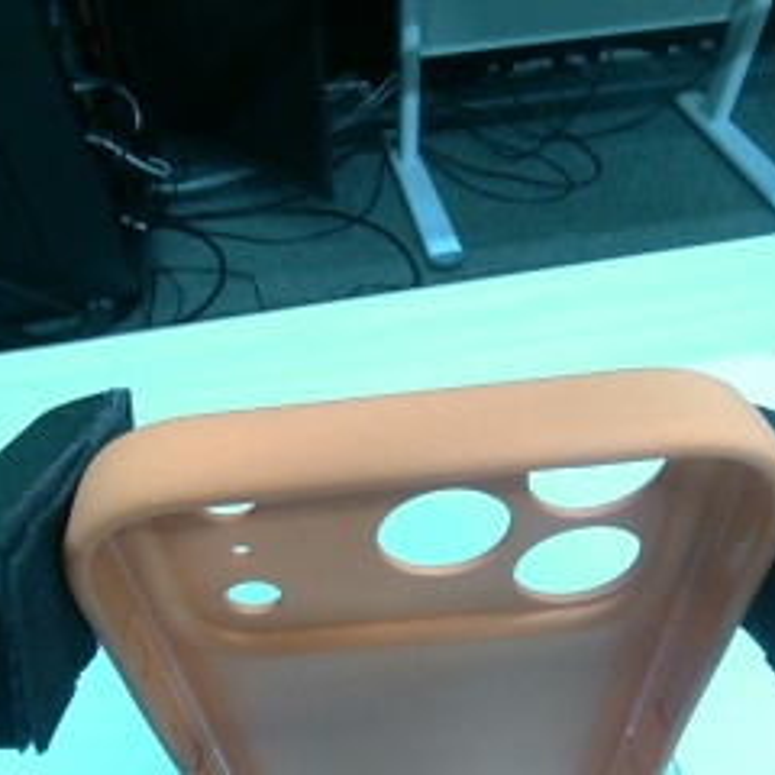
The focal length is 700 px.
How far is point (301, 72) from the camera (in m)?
1.220
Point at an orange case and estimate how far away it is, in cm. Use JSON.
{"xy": [408, 670], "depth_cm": 9.8}
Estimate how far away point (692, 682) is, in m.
0.091
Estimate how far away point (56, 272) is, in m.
1.234
